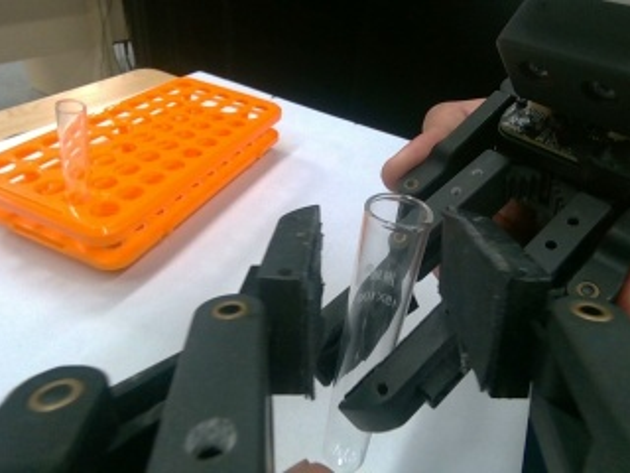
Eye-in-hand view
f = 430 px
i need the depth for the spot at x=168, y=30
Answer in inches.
54.1in
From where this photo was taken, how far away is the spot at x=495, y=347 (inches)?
2.8in
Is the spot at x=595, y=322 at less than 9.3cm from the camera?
Yes
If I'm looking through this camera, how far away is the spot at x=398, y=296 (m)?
0.105m
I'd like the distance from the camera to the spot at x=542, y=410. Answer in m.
0.067m
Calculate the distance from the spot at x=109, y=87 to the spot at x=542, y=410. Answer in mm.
650mm
